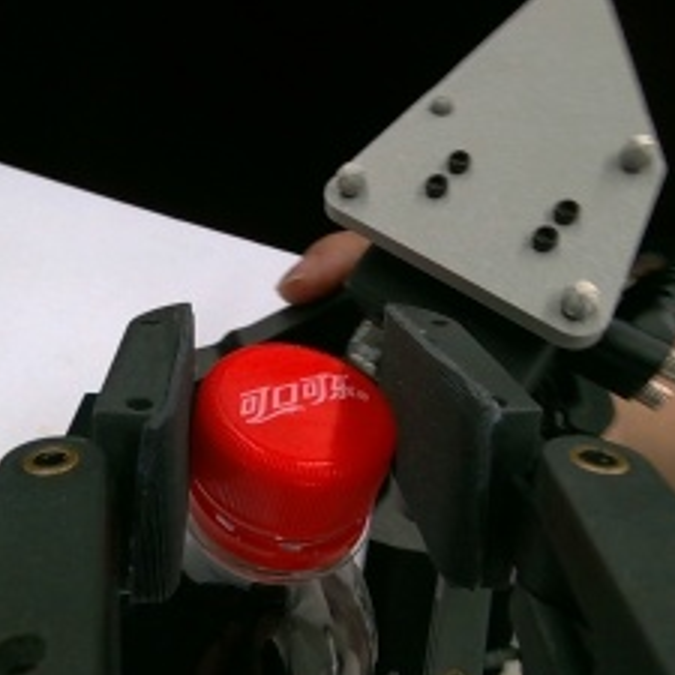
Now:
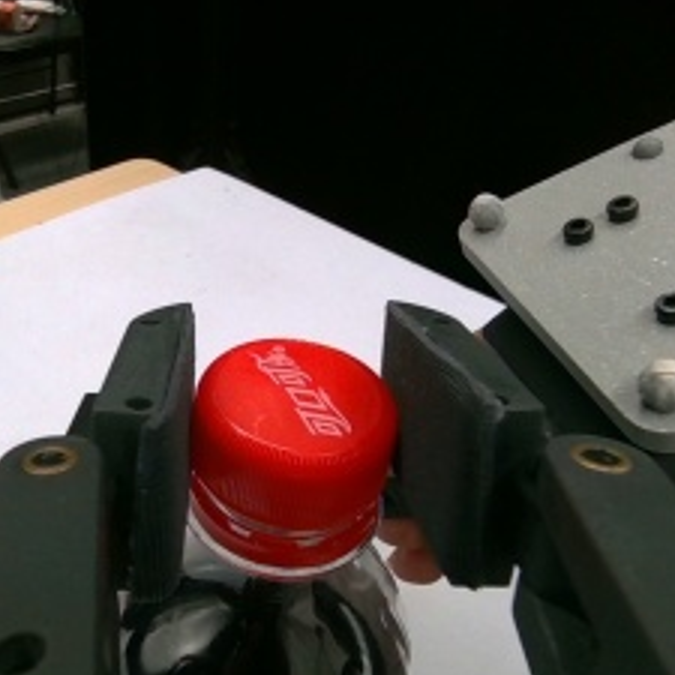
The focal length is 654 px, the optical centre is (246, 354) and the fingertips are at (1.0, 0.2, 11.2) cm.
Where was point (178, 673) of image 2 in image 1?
[174, 602]
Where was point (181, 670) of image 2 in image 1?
[177, 600]
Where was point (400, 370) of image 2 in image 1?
[298, 311]
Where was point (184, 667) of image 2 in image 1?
[178, 600]
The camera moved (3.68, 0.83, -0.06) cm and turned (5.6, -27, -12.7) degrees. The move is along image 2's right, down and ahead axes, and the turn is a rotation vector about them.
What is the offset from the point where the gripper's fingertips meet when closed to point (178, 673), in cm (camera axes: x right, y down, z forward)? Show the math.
In image 1: (174, 602)
Lens distortion: small
With the camera's turn undone = (174, 602) rotated by (-5.6, 27, 12.7) degrees = (427, 703)
Parallax in x = 427 − 178 = 249 px
Pixels from centre = 427 − 246 = 181 px
Depth = (focal length × move right − pixels from centre × move ahead) ÷ parallax = (654 × 3.68 − 181 × (-0.06)) ÷ 249 = (2406.72 − (-10.86)) ÷ 249 = 2417.58 ÷ 249 = 9.7 cm
Right of the camera = (x − centre x) × depth ÷ focal length = (178 − 246) × 9.7 ÷ 654 = -1.0 cm
Down from the camera = (y − centre y) × depth ÷ focal length = (673 − 354) × 9.7 ÷ 654 = 4.7 cm
Offset = (right, down, depth) − fingertips = (-1.0, 4.7, 9.7) − (1.0, 0.2, 11.2) = (-2.0, 4.5, -1.5) cm
Between the fingers? no
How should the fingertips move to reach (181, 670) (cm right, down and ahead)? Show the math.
In image 1: (177, 600)
Lens distortion: small
With the camera's turn undone = (177, 600) rotated by (-5.6, 27, 12.7) degrees = (430, 702)
Parallax in x = 430 − 181 = 249 px
Pixels from centre = 430 − 246 = 184 px
Depth = (focal length × move right − pixels from centre × move ahead) ÷ parallax = (654 × 3.68 − 184 × (-0.06)) ÷ 249 = (2406.72 − (-11.04)) ÷ 249 = 2417.76 ÷ 249 = 9.7 cm
Right of the camera = (x − centre x) × depth ÷ focal length = (181 − 246) × 9.7 ÷ 654 = -1.0 cm
Down from the camera = (y − centre y) × depth ÷ focal length = (670 − 354) × 9.7 ÷ 654 = 4.7 cm
Offset = (right, down, depth) − fingertips = (-1.0, 4.7, 9.7) − (1.0, 0.2, 11.2) = (-2.0, 4.5, -1.5) cm
Between the fingers? no
